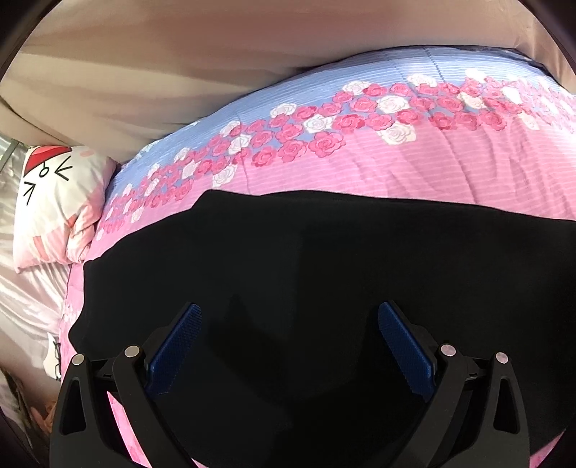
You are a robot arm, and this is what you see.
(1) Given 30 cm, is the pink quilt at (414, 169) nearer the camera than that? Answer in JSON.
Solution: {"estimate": true}
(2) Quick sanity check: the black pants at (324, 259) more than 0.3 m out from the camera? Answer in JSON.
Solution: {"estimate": false}
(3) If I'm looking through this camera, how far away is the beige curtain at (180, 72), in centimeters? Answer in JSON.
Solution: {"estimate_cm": 24.3}
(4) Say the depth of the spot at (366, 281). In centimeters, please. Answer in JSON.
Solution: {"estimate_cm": 12.3}
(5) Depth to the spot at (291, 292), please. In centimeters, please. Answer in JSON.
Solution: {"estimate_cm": 13.8}
